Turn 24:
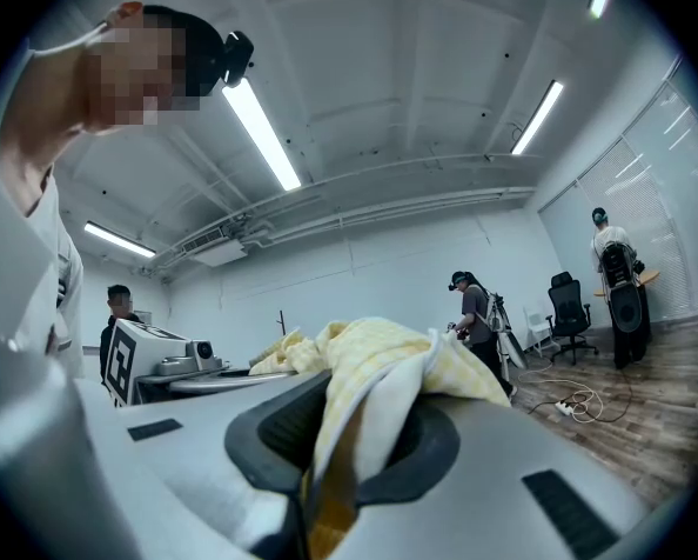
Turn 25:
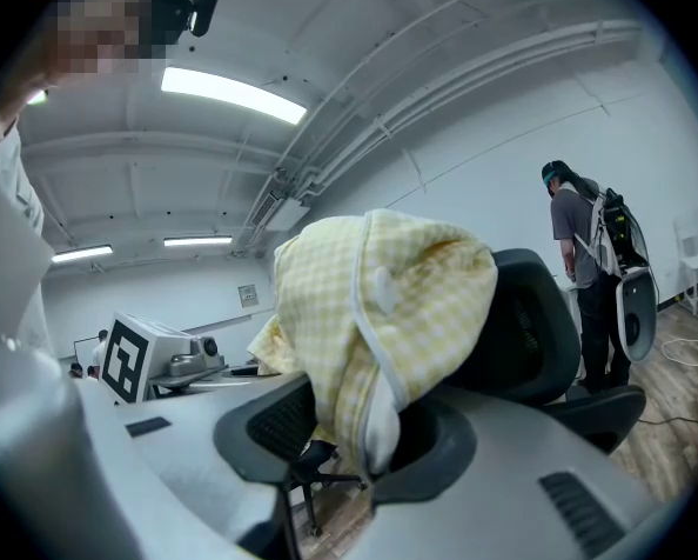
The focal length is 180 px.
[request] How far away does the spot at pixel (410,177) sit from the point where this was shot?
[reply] 1.88 meters.
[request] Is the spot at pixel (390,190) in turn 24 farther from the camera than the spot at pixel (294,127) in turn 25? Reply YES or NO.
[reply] YES.
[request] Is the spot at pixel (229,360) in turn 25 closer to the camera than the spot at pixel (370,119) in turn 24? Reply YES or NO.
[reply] NO.
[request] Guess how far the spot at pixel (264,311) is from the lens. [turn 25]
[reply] 4.18 meters.
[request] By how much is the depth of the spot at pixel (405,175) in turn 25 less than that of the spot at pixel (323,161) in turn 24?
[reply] 0.47 meters.
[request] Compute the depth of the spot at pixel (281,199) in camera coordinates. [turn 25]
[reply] 2.44 meters.
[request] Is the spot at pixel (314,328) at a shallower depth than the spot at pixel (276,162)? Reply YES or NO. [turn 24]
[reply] NO.
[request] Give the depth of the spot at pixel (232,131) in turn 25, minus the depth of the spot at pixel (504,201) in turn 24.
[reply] -1.15 meters.
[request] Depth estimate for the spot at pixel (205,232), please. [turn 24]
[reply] 2.18 meters.
